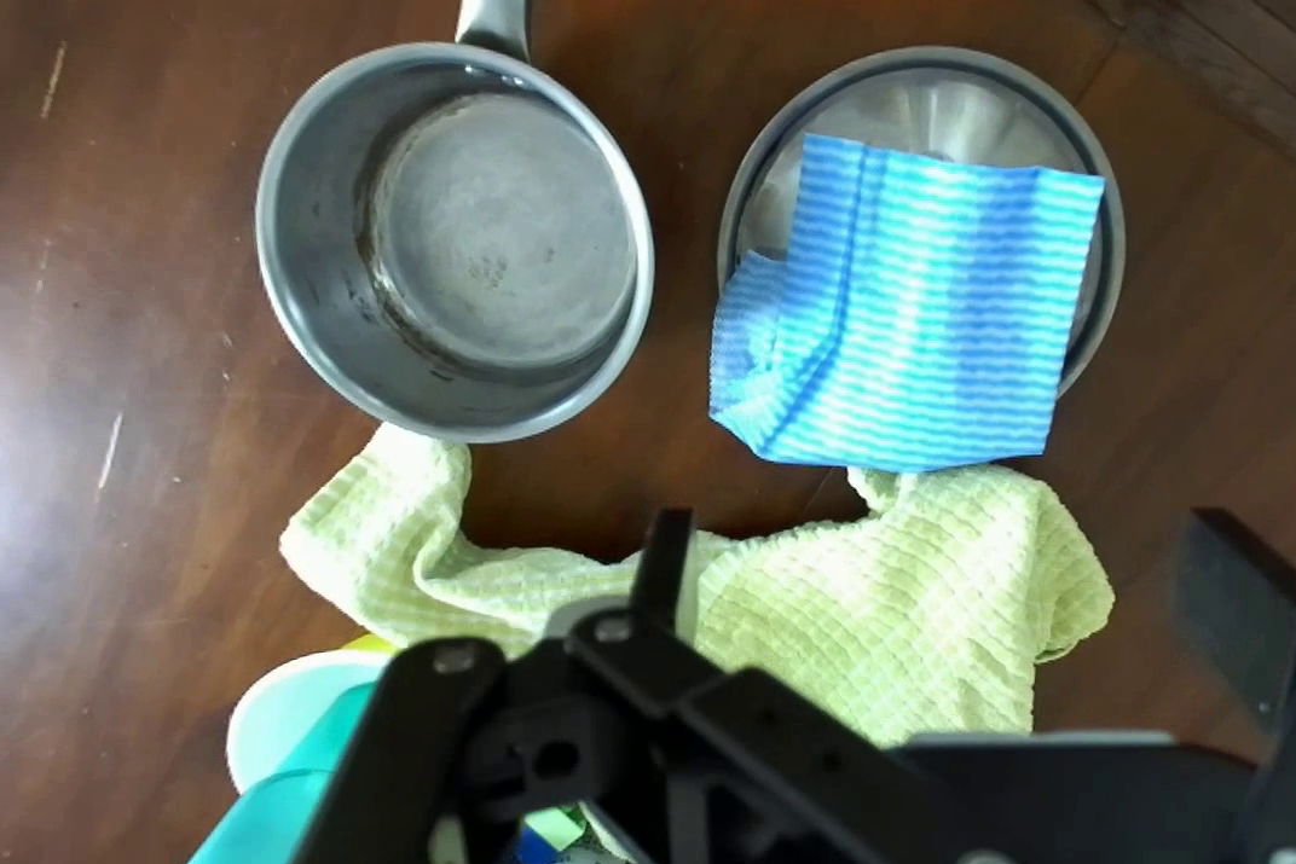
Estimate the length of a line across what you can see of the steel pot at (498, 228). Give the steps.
Actual span ≈ 15.1 cm
Edges: (359, 56), (547, 428)
Span in pixels = √((547 − 359)² + (428 − 56)²) = 417 px
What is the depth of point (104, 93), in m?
0.40
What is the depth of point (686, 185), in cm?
41.8
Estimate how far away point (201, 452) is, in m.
0.46
